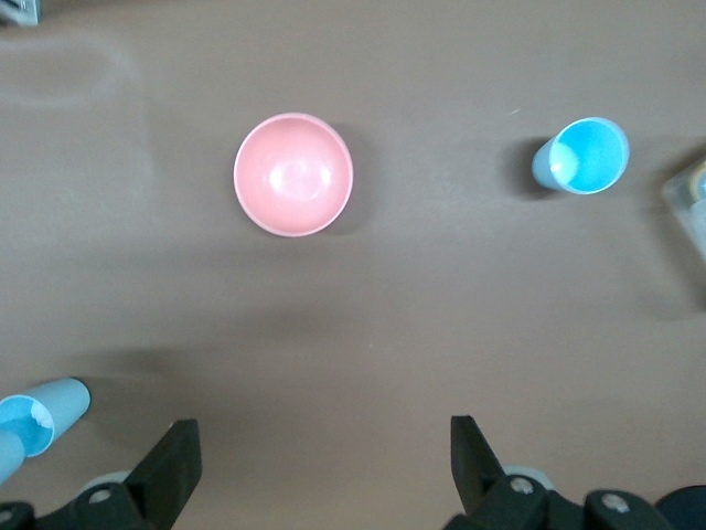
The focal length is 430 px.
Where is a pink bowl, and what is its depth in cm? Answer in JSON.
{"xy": [292, 171], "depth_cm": 51.1}
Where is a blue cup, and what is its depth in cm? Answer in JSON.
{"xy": [585, 159], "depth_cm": 49.1}
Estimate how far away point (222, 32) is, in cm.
51.1
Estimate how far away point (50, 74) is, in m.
0.527
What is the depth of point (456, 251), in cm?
52.9
